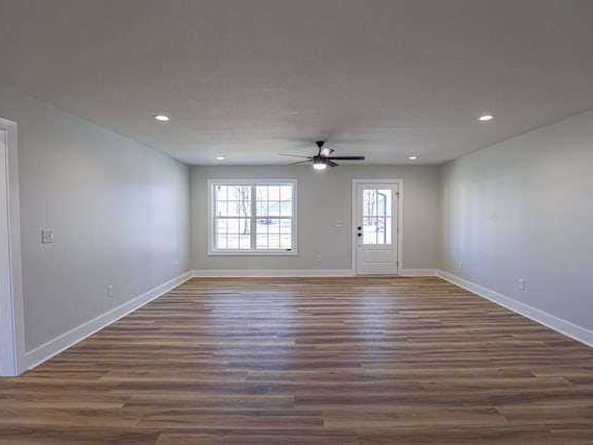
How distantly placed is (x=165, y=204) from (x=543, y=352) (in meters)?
5.54

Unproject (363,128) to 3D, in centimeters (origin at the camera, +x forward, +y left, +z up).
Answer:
(386, -82, 114)

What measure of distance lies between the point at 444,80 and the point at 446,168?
4.41 meters

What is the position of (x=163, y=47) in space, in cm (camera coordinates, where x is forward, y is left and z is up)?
(200, 83, 109)

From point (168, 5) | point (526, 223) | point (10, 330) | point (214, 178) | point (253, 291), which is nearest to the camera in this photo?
point (168, 5)

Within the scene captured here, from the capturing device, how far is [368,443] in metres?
1.88

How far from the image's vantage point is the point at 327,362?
9.41 ft

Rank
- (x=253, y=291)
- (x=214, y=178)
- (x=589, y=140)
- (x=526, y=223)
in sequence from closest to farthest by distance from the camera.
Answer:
(x=589, y=140), (x=526, y=223), (x=253, y=291), (x=214, y=178)

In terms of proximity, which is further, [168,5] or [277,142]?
[277,142]

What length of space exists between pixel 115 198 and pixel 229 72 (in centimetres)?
264

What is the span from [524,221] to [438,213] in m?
2.66

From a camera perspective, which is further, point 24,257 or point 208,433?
point 24,257

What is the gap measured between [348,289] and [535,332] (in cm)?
280

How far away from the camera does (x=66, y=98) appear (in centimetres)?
290

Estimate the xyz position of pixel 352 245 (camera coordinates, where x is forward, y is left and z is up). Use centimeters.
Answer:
(680, -122, -49)

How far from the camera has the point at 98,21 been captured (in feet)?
5.73

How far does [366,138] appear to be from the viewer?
4328 millimetres

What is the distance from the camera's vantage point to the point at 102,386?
8.30 ft

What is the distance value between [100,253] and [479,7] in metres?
4.16

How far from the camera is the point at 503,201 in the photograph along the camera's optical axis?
455 cm

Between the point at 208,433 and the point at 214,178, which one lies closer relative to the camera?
the point at 208,433

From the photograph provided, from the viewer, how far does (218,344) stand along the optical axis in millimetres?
3307

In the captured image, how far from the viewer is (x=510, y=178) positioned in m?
4.41
